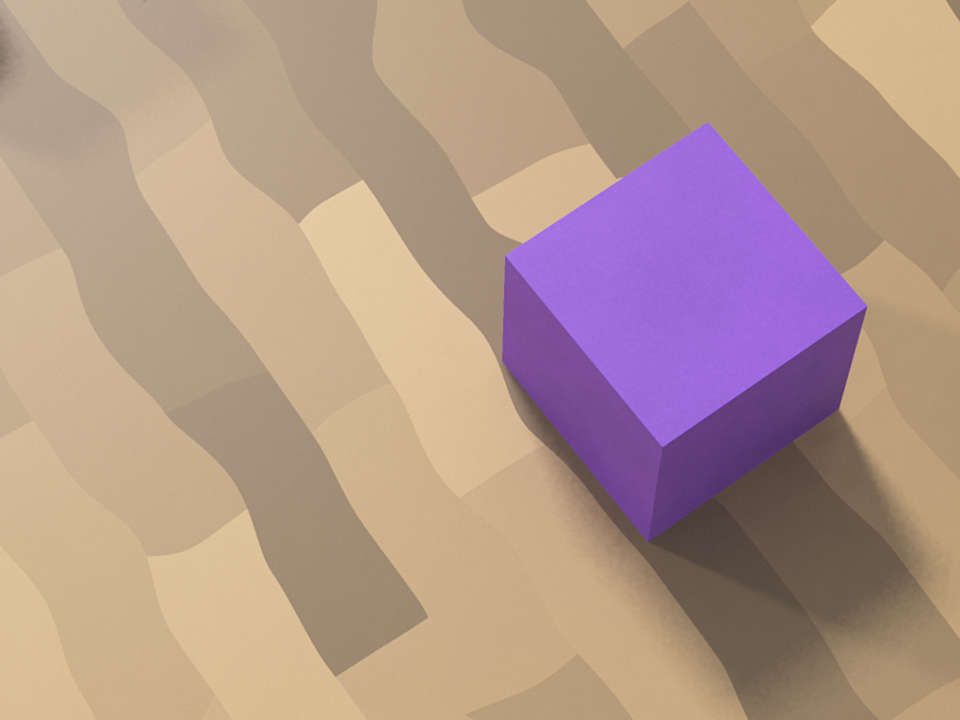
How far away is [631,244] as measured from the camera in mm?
587

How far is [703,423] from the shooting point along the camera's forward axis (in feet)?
1.885

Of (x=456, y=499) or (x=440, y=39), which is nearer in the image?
(x=456, y=499)

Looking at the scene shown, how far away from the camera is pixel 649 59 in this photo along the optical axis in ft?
2.159

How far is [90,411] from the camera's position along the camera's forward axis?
24.58 inches

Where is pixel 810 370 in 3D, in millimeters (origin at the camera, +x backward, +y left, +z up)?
(-591, -62, -2)

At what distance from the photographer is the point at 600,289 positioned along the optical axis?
1.912 feet

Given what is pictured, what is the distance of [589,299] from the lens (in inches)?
22.91

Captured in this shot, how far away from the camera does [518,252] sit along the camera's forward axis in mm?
586

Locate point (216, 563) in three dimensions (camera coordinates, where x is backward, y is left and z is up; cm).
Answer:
(-61.1, 5.1, -4.0)

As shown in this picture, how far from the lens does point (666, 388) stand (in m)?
0.575

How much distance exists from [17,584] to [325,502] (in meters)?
0.062

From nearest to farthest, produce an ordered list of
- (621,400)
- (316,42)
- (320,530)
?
1. (621,400)
2. (320,530)
3. (316,42)

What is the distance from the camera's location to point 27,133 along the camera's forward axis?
0.650m

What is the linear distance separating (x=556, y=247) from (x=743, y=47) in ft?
0.311

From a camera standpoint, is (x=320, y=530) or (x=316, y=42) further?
(x=316, y=42)

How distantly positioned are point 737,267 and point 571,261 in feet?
0.101

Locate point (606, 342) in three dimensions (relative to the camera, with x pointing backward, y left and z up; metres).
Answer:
(-0.578, -0.023, 0.003)

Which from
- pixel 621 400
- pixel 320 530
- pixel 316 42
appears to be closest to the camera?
pixel 621 400

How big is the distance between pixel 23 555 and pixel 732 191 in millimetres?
155

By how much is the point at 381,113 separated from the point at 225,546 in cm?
10.0

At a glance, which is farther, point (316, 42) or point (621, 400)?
point (316, 42)

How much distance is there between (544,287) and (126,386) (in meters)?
0.095
